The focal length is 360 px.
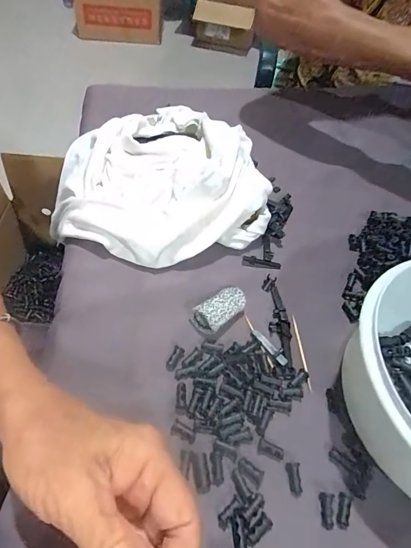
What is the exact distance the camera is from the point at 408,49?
0.331 m

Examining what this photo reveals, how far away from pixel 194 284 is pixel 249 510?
163 millimetres

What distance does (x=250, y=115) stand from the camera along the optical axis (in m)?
0.521

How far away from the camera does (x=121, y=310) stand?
299 millimetres

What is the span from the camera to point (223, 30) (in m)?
1.663

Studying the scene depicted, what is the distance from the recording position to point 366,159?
0.448 meters

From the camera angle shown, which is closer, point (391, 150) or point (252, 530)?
point (252, 530)

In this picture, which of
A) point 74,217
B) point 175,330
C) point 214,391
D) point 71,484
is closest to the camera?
point 71,484

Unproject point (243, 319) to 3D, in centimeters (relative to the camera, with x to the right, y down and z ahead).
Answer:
(3.1, 3.7, 30.3)

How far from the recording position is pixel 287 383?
0.272m

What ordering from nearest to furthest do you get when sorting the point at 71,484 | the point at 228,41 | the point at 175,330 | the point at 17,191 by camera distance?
the point at 71,484 → the point at 175,330 → the point at 17,191 → the point at 228,41

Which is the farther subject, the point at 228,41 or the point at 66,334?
the point at 228,41

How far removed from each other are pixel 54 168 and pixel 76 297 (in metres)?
0.520

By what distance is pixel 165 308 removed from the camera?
0.303 meters

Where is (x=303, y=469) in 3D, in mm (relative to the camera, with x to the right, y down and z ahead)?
(63, 126, 248)

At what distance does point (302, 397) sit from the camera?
0.269m

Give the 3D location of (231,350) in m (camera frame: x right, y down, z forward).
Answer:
(0.020, 0.057, 0.281)

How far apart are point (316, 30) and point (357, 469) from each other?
1.298 feet

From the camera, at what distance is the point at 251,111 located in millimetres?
522

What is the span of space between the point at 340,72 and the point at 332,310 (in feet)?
1.363

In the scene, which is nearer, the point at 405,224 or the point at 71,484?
the point at 71,484

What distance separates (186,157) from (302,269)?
156mm

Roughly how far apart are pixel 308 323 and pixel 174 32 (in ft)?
6.955
